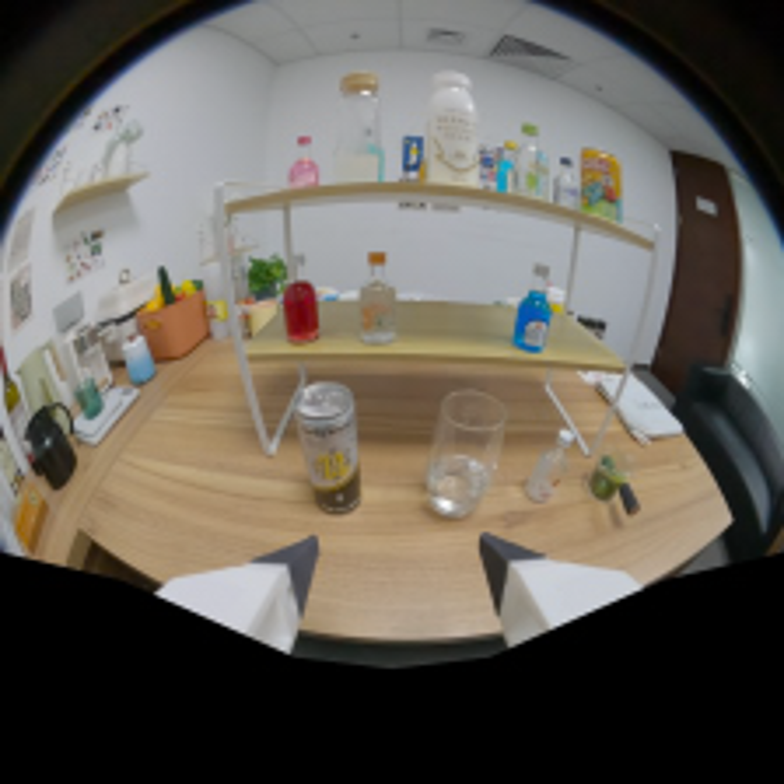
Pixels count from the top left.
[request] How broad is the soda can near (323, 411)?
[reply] 4.5 cm.
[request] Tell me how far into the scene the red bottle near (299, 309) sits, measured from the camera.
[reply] 30.7 cm.
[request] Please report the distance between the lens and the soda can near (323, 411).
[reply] 25.6 cm.
